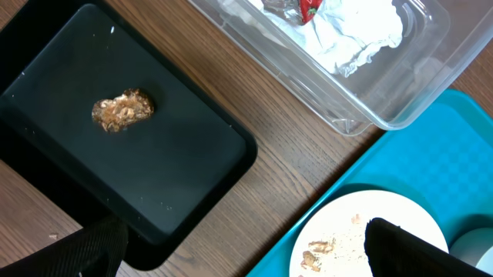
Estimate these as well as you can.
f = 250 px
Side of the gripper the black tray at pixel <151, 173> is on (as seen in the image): left
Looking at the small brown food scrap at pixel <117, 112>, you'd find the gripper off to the right in this shot.
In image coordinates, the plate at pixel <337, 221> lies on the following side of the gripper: right.
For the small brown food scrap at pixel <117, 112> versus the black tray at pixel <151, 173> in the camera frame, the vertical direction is up.
